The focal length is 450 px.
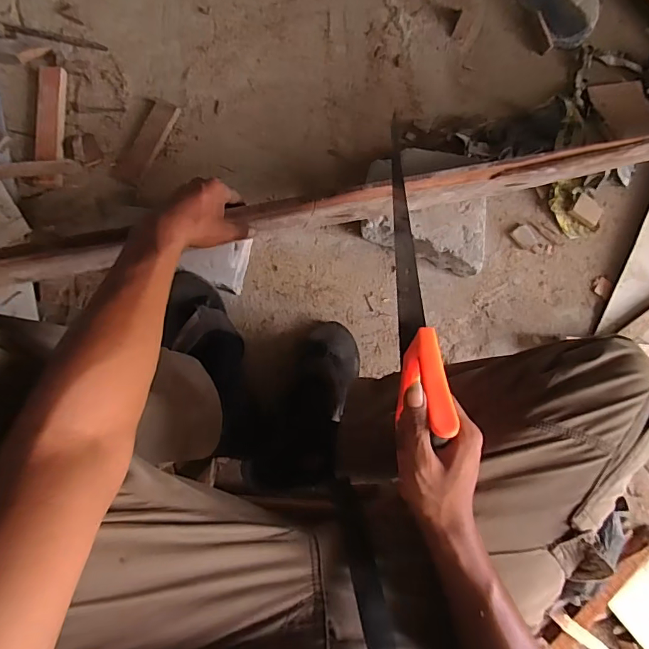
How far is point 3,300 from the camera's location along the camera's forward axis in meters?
0.719

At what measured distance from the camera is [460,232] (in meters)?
0.714

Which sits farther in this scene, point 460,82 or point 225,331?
point 460,82

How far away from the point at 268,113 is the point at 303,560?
674 millimetres

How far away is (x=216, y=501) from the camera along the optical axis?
43.5 cm

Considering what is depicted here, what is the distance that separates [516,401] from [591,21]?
735 millimetres

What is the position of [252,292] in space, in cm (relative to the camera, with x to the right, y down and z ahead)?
(-11.6, -5.6, 74.9)

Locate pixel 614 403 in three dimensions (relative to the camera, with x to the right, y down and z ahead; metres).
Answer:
(0.307, 0.082, 0.468)

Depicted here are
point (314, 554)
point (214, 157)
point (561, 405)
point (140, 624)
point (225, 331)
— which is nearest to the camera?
point (140, 624)

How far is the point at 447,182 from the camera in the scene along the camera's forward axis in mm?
600

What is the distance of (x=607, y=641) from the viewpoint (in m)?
0.793

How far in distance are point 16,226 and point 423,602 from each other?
75.7 cm

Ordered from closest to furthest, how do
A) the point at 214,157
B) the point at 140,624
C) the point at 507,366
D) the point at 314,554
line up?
the point at 140,624, the point at 314,554, the point at 507,366, the point at 214,157

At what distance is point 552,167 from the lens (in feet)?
2.007

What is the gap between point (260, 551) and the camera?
40.4 cm

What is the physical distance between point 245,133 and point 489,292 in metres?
0.507

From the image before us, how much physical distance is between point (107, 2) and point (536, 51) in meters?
0.776

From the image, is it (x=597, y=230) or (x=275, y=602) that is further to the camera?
(x=597, y=230)

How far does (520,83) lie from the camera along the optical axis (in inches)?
30.85

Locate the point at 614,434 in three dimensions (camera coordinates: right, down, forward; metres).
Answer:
(0.303, 0.113, 0.464)

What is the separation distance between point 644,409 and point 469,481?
0.805 ft

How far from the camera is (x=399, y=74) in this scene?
2.572 feet

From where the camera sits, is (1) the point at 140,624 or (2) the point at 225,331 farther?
(2) the point at 225,331
